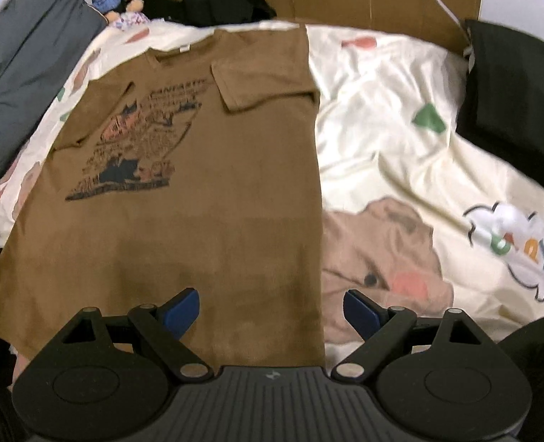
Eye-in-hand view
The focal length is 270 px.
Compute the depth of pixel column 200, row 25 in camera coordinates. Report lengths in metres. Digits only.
0.570
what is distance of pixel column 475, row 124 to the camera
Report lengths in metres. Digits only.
0.242
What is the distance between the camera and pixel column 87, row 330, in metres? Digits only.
0.071
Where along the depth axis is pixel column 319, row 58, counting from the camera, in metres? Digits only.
0.391
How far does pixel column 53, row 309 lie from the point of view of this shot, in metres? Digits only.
0.246
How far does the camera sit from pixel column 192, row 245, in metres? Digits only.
0.250
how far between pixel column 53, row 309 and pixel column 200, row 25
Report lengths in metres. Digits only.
0.736
